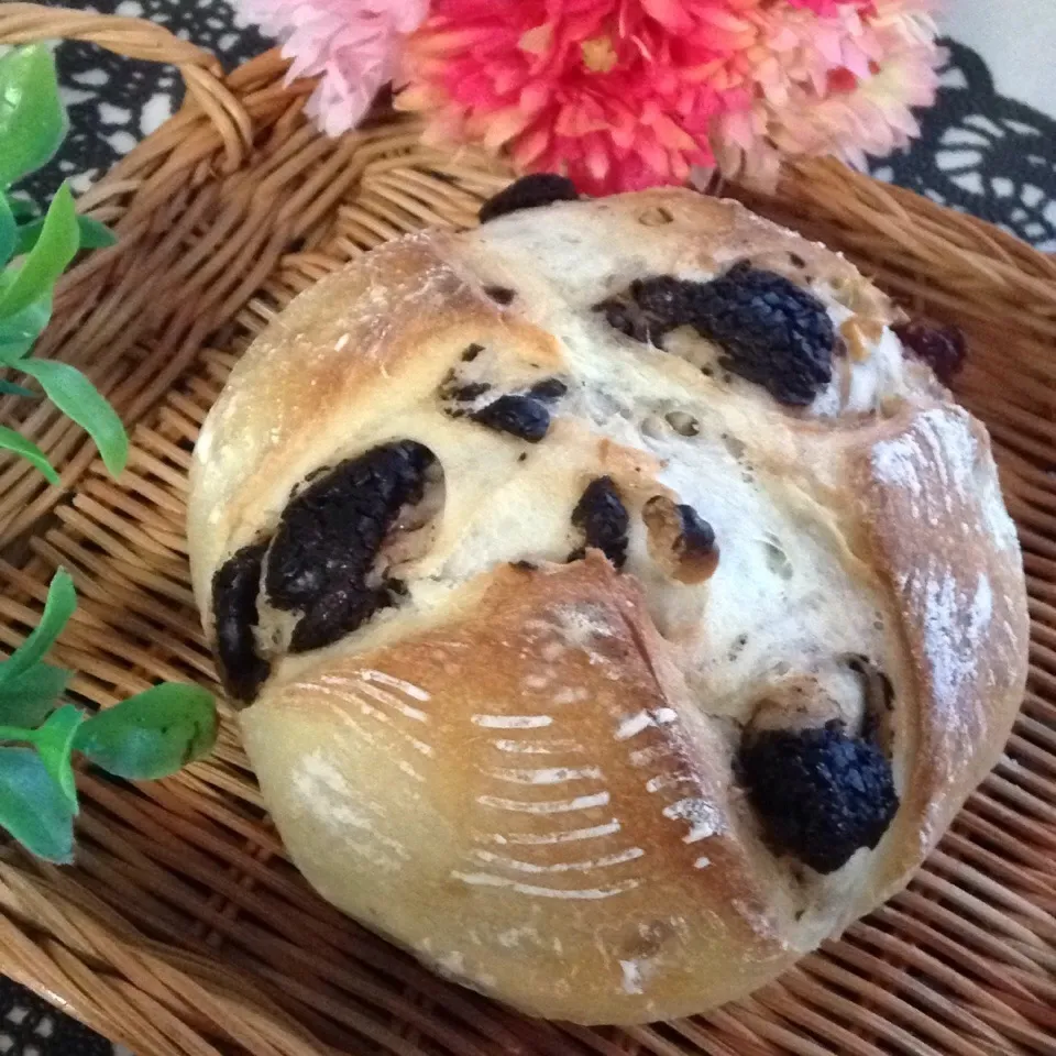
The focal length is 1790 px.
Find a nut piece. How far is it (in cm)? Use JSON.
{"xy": [680, 540], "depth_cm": 24.8}
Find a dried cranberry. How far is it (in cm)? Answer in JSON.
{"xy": [935, 348], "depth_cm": 30.8}
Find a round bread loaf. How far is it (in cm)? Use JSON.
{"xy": [606, 601], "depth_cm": 24.4}
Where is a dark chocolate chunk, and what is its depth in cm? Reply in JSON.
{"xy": [740, 325], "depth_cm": 26.9}
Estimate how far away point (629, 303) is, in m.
0.278
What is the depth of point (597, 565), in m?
0.246
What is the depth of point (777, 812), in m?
0.245
